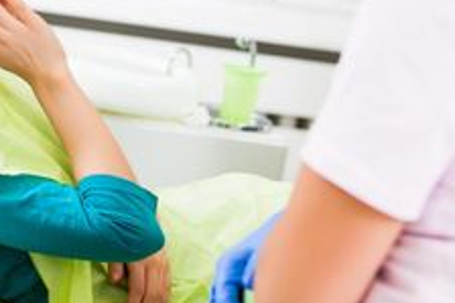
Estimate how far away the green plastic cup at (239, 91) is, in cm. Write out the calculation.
Edge pixels: (245, 63), (236, 127)
Actual size ≈ 13.1 cm
Size in the image = √((245 - 236)² + (127 - 63)²) = 65 px
Focal length ≈ 1140 px
Depth = focal length × actual size / size in the image = 1140 × 13.1 / 65 = 229.8 cm
